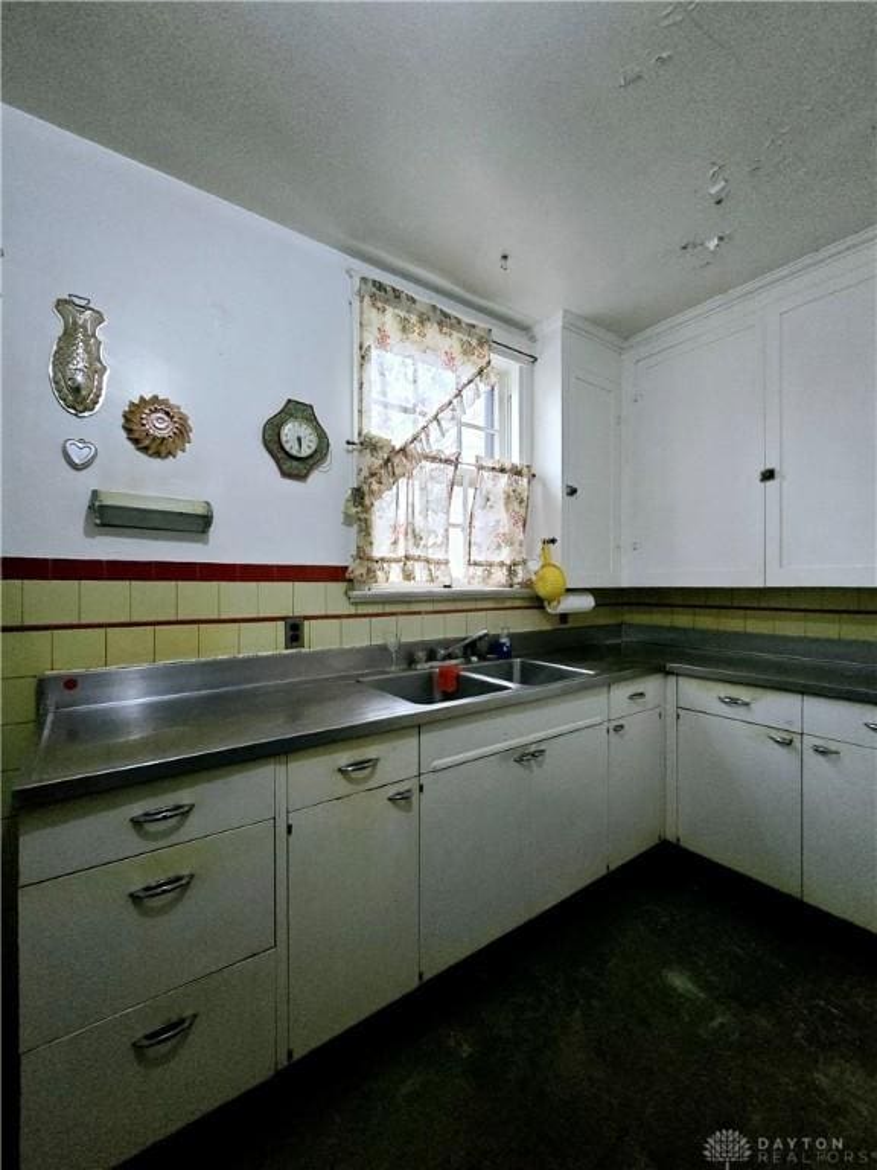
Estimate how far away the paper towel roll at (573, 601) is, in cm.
228.9
